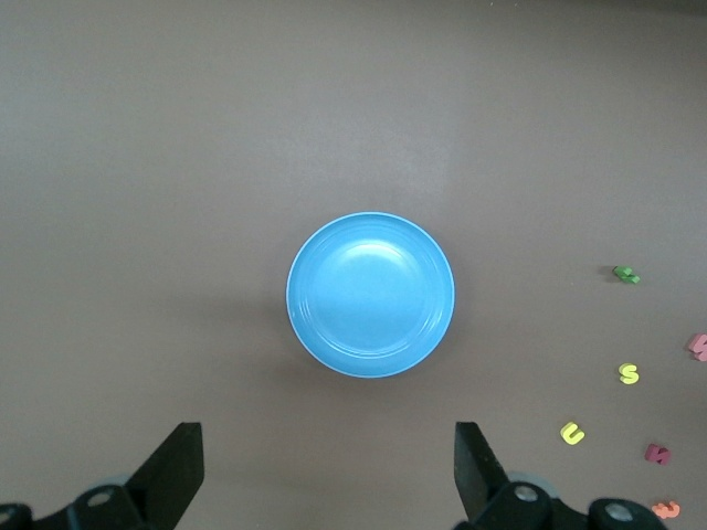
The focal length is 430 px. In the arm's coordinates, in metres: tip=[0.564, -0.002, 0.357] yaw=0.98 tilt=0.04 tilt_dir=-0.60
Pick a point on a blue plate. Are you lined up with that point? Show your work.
Blue plate: pixel (369, 282)
Where the gripper would land: (348, 283)
Error right in the image ≈ 0.025 m
Error up in the image ≈ 0.000 m
Image right, in the arm's axes = (cos(yaw), sin(yaw)) = (cos(0.98), sin(0.98)) = (0.557, 0.830)
Image up, in the arm's axes = (-sin(yaw), cos(yaw)) = (-0.830, 0.557)
Move = error right × image right + error up × image up = 0.025 × (0.557, 0.830) + 0.000 × (-0.830, 0.557) = (0.014, 0.021) m
Goal = tip + move = (0.564, -0.002) + (0.014, 0.021) = (0.578, 0.019) m
Distance to move = √(0.014² + 0.021²) = 0.025 m
Lined up (within 0.02 m)? 0.025 ≥ 0.02, so no
